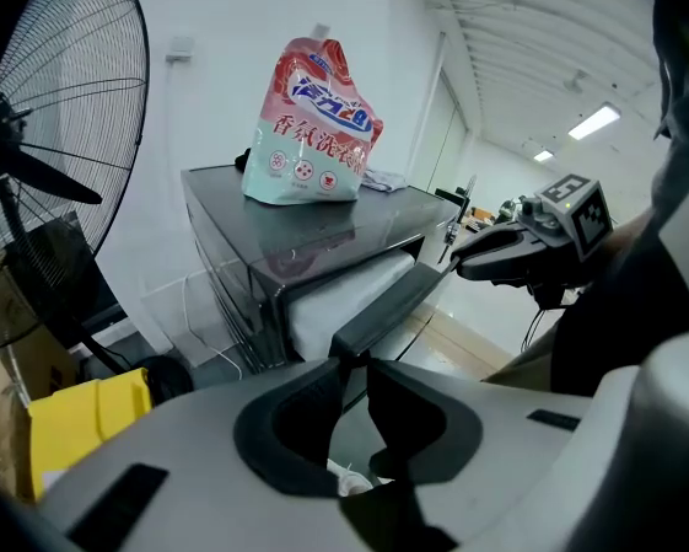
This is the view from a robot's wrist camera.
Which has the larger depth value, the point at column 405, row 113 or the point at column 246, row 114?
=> point at column 405, row 113
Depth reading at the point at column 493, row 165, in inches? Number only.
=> 139.4
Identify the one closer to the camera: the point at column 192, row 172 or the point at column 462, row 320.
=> point at column 192, row 172
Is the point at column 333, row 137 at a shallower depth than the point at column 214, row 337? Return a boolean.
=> True
